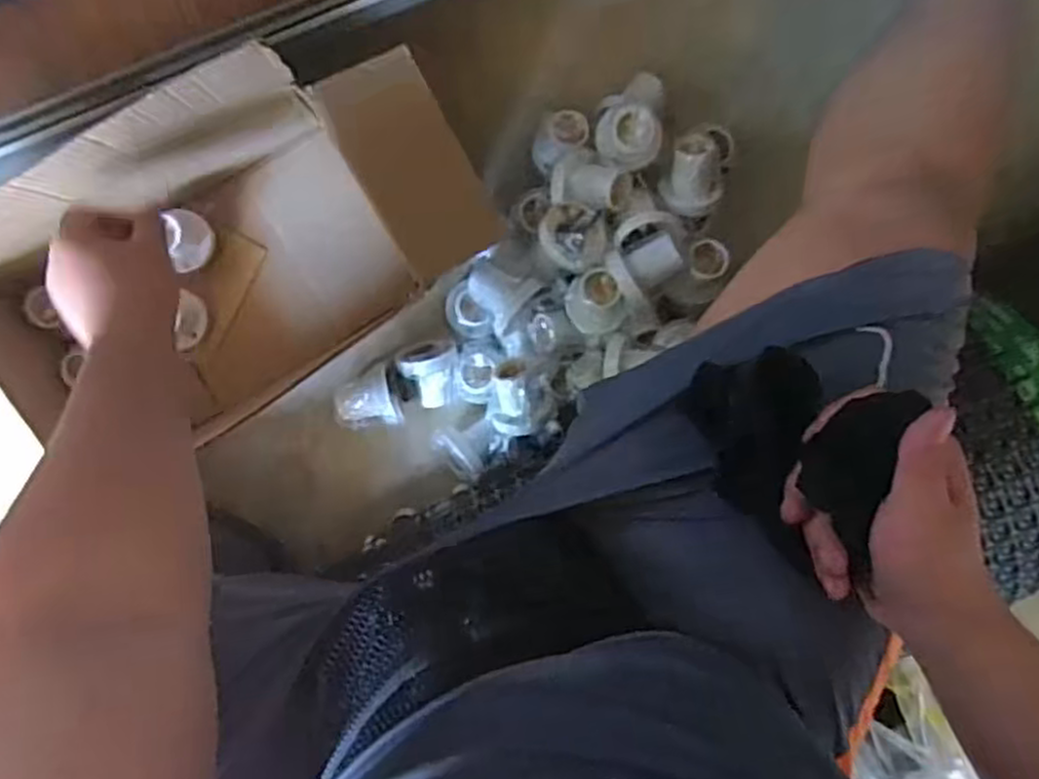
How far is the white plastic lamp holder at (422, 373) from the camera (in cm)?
71.9
